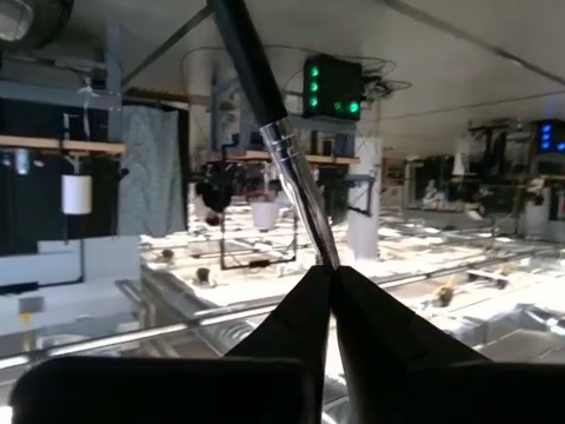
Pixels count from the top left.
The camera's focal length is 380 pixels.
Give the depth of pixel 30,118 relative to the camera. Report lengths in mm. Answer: About 2318mm from the camera.
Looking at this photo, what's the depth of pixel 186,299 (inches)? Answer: Maybe 166.7in.
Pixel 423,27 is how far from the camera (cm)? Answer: 239.5cm or so.
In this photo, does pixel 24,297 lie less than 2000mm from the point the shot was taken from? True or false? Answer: False
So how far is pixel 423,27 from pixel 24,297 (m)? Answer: Straight line: 3.718m.
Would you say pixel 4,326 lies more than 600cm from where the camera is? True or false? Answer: False
